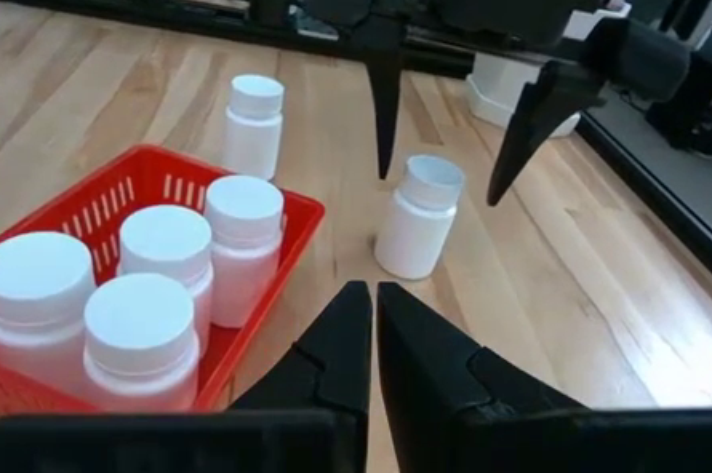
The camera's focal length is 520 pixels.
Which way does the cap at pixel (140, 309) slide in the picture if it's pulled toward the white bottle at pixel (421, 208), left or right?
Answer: right
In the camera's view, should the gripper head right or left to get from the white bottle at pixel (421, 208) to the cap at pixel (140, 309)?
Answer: left
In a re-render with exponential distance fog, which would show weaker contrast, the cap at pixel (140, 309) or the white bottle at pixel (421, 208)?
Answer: the white bottle
